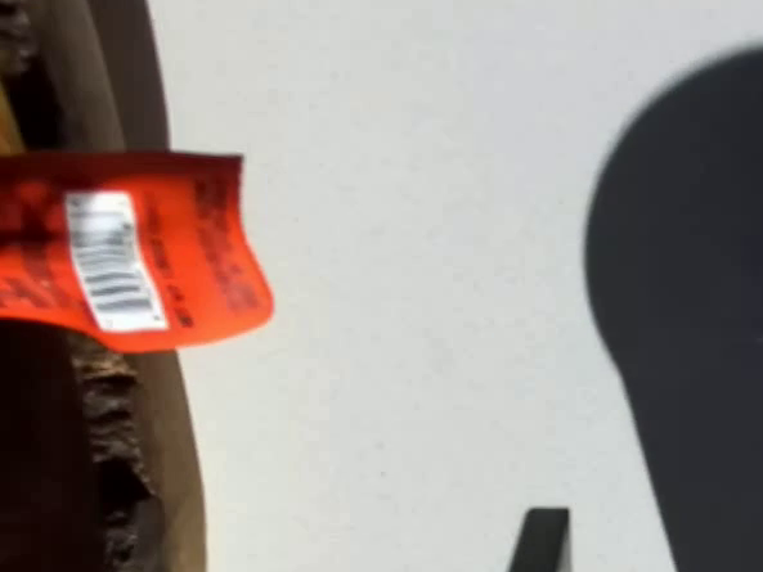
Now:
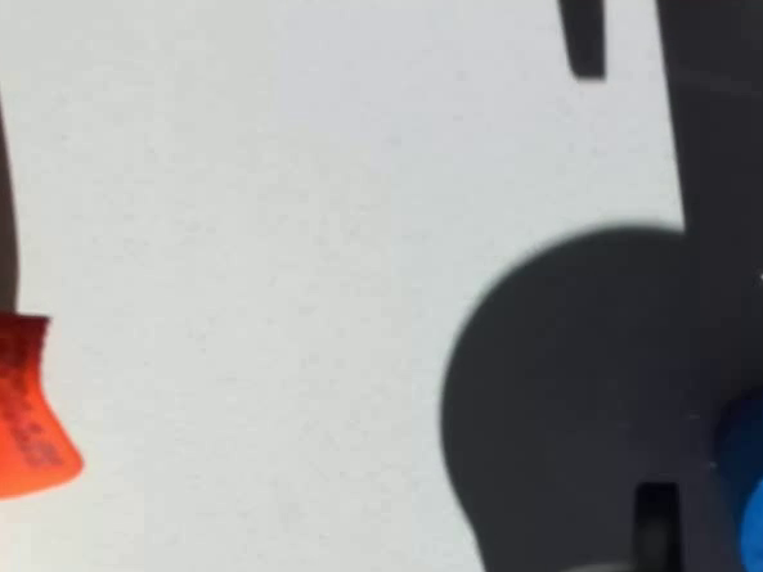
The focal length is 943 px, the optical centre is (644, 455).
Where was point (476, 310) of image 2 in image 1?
[614, 150]
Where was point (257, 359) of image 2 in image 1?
[404, 209]
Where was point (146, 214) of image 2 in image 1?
[287, 64]
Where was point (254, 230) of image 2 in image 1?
[393, 75]
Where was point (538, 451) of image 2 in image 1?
[682, 290]
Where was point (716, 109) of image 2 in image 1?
out of view
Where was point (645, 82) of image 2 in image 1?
out of view
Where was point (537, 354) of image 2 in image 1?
[679, 189]
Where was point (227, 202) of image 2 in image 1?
[365, 47]
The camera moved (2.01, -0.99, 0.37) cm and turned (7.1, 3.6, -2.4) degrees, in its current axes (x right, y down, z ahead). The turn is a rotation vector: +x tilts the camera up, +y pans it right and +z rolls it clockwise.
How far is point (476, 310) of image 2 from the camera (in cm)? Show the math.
Same point in image 1: (614, 150)
Lens distortion: small
With the camera's turn undone = (614, 150) rotated by (-7.1, -3.6, 2.4) degrees = (566, 272)
Disparity in x = 566 - 476 = 90 px
Pixels from centre = 566 - 644 = -78 px
Depth = (focal length · move right - pixels from centre · move ahead) / disparity = (943 · 2.01 - (-78) · 0.37) / 90 = (1895.43 - (-28.86)) / 90 = 1924.29 / 90 = 21.4 cm
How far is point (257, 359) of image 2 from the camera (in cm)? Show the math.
Same point in image 1: (404, 209)
Lens distortion: small
With the camera's turn undone = (404, 209) rotated by (-7.1, -3.6, 2.4) degrees = (355, 316)
Disparity in x = 355 - 257 = 98 px
Pixels from centre = 355 - 644 = -289 px
Depth = (focal length · move right - pixels from centre · move ahead) / disparity = (943 · 2.01 - (-289) · 0.37) / 98 = (1895.43 - (-106.93)) / 98 = 2002.36 / 98 = 20.4 cm
